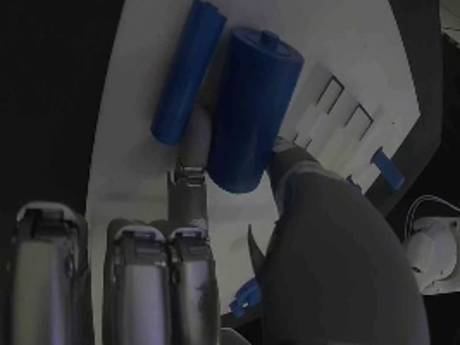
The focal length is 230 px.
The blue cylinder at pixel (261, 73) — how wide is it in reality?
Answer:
About 2.9 cm.
